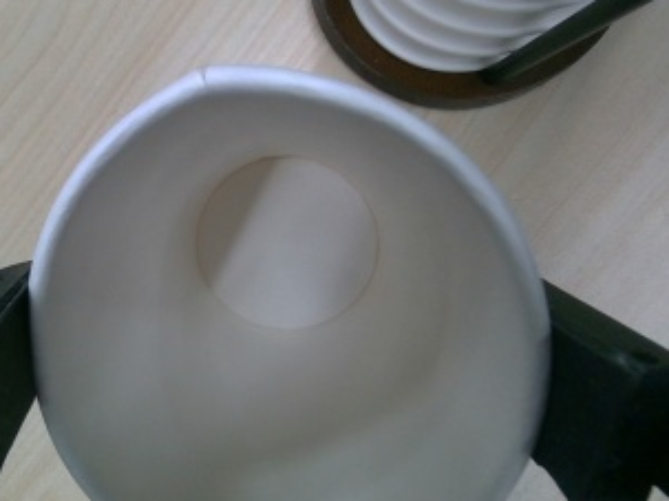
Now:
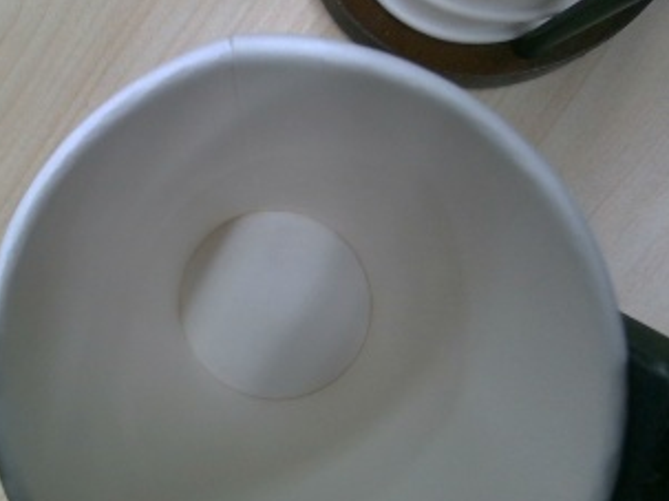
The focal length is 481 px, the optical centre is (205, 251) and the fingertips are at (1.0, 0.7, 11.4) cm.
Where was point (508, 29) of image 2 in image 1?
[476, 61]
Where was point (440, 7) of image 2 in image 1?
[418, 41]
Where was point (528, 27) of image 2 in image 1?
[493, 60]
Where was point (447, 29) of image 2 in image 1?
[425, 59]
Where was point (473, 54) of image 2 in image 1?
[448, 80]
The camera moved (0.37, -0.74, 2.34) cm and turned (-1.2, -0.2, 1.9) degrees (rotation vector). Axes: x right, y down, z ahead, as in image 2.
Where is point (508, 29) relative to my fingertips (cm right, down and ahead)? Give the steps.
Same point in image 1: (476, 61)
Lens distortion: small
Corrected for the turn = (476, 61) rotated by (1.2, 0.2, -1.9) degrees = (474, 40)
Parallax in x = 474 - 508 = -34 px
Pixels from centre = 474 - 205 = 269 px
Depth = (focal length * move right - pixels from centre * move ahead) / parallax = (481 * 0.37 - 269 * 2.34) / (-34) = (177.97 - 629.46) / (-34) = -451.49 / (-34) = 13.3 cm
Right of the camera = (x - centre x) * depth / focal length = (508 - 205) * 13.3 / 481 = 8.4 cm
Down from the camera = (y - centre y) * depth / focal length = (29 - 251) * 13.3 / 481 = -6.1 cm
Offset = (right, down, depth) - fingertips = (8.4, -6.1, 13.3) - (1.0, 0.7, 11.4) = (7.4, -6.8, 1.9) cm
Between the fingers? no
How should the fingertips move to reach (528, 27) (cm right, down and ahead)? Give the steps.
Same point in image 1: (493, 60)
Lens distortion: small
Corrected for the turn = (493, 60) rotated by (1.2, 0.2, -1.9) degrees = (491, 38)
Parallax in x = 491 - 528 = -37 px
Pixels from centre = 491 - 205 = 286 px
Depth = (focal length * move right - pixels from centre * move ahead) / parallax = (481 * 0.37 - 286 * 2.34) / (-37) = (177.97 - 669.24) / (-37) = -491.27 / (-37) = 13.3 cm
Right of the camera = (x - centre x) * depth / focal length = (528 - 205) * 13.3 / 481 = 8.9 cm
Down from the camera = (y - centre y) * depth / focal length = (27 - 251) * 13.3 / 481 = -6.2 cm
Offset = (right, down, depth) - fingertips = (8.9, -6.2, 13.3) - (1.0, 0.7, 11.4) = (7.9, -6.9, 1.9) cm
Between the fingers? no
